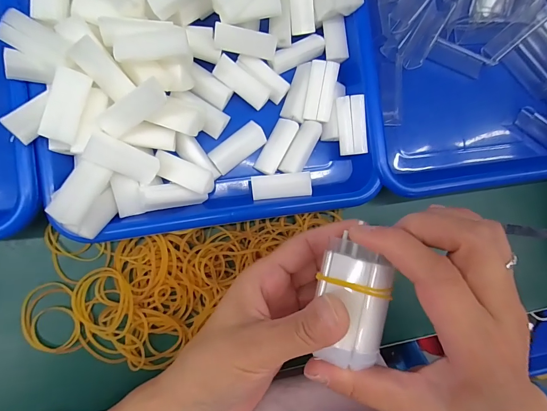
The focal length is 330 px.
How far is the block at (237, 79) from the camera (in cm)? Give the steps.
Endpoints: (217, 63), (266, 102)
Real size ≈ 4.9 cm
Size in the image = sqrt((266 - 217)^2 + (102 - 63)^2) = 63 px
Distance = focal length * real size / size in the image = 330 * 4.9 / 63 = 25.7 cm
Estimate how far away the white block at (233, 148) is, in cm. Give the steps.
Endpoints: (214, 165), (262, 129)
Real size ≈ 4.7 cm
Size in the image = sqrt((262 - 214)^2 + (165 - 129)^2) = 60 px
Distance = focal length * real size / size in the image = 330 * 4.7 / 60 = 25.9 cm
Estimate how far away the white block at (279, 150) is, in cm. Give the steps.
Endpoints: (290, 120), (262, 173)
Real size ≈ 4.7 cm
Size in the image = sqrt((290 - 262)^2 + (173 - 120)^2) = 60 px
Distance = focal length * real size / size in the image = 330 * 4.7 / 60 = 25.9 cm
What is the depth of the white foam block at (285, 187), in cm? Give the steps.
Endpoints: (251, 188), (311, 183)
Real size ≈ 4.6 cm
Size in the image = sqrt((311 - 251)^2 + (188 - 183)^2) = 60 px
Distance = focal length * real size / size in the image = 330 * 4.6 / 60 = 25.3 cm
